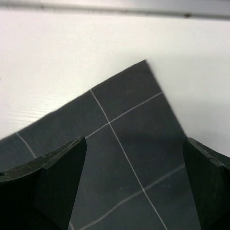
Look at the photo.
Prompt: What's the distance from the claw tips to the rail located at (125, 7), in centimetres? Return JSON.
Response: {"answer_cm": 19.0}

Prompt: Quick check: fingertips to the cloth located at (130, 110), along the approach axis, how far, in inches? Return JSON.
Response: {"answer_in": 2.8}

